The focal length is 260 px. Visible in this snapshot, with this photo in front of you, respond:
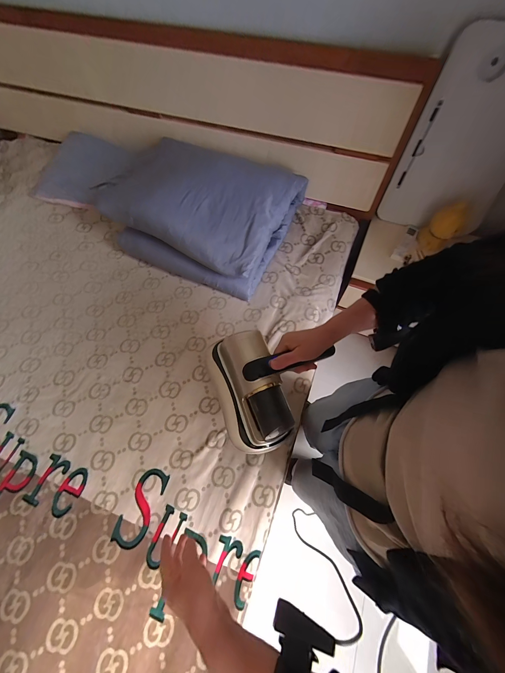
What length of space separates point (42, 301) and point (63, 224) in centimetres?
43.6

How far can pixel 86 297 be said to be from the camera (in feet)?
3.64

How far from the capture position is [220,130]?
116.5 centimetres

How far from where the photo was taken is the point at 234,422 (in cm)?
48.2

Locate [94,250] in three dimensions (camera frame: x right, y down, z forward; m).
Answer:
(-0.746, -0.404, 1.218)

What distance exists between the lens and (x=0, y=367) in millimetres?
988

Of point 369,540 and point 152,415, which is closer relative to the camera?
point 369,540

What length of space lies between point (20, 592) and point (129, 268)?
1.11 m

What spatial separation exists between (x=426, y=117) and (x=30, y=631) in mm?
2168

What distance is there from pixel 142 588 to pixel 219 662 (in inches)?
24.02

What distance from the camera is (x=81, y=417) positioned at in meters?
0.91

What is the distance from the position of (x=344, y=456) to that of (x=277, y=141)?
1.30 meters

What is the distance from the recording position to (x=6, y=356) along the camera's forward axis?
100.5cm

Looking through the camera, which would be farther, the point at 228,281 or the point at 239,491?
the point at 228,281

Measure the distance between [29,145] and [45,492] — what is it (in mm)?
1792

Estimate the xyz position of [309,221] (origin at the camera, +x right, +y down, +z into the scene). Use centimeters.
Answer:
(28.7, -58.1, 130.6)

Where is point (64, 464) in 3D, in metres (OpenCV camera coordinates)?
(-0.617, 0.419, 0.850)

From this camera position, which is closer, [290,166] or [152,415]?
[152,415]

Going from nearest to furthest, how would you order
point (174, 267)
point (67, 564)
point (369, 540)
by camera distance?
point (369, 540)
point (67, 564)
point (174, 267)

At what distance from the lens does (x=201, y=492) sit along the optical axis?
810mm

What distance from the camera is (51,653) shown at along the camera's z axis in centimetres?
66.3

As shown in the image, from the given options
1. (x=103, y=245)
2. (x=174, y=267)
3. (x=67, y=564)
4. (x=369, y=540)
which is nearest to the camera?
(x=369, y=540)

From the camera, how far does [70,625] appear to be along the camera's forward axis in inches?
27.06
